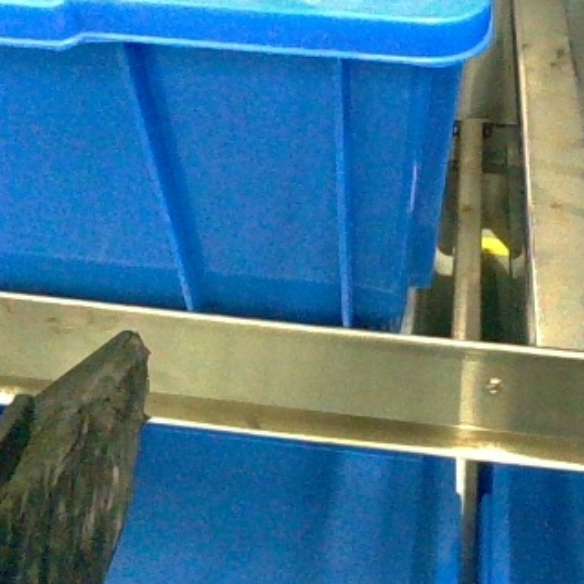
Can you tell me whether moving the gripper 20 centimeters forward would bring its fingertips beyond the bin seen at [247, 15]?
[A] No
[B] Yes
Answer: B
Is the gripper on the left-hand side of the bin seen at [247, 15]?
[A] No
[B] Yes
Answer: A
